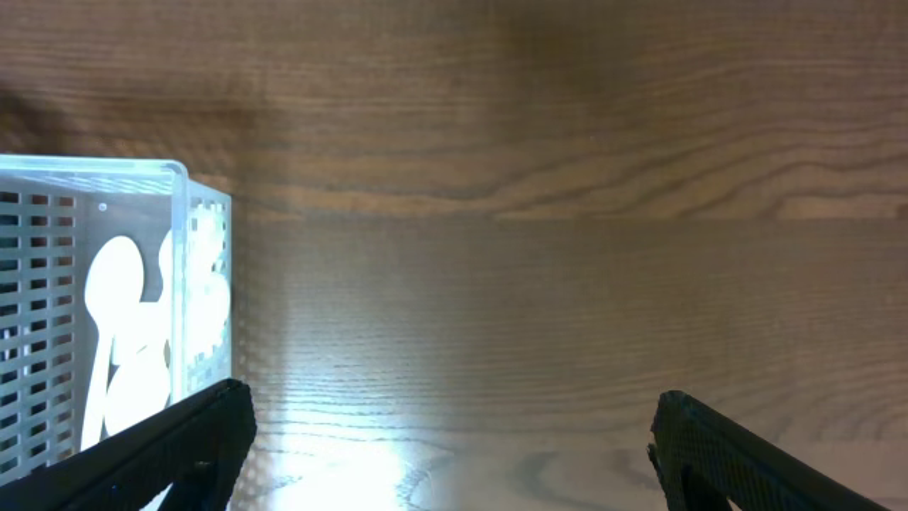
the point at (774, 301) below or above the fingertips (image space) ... above
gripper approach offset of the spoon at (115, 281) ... 0.214 m
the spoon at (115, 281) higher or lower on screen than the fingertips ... higher
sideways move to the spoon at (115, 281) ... left by 0.239 m
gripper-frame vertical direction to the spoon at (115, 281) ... down
